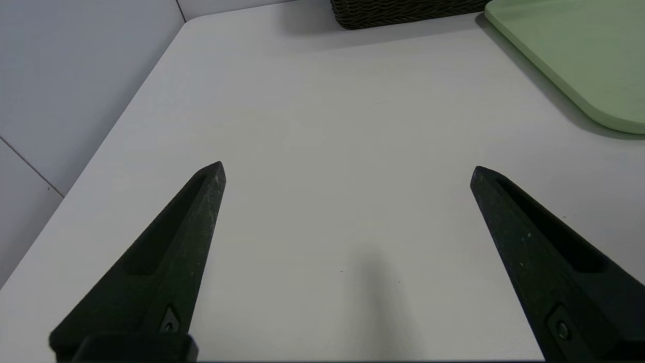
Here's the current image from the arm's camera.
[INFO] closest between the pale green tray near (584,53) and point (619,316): point (619,316)
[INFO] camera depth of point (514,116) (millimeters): 270
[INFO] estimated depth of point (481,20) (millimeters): 405
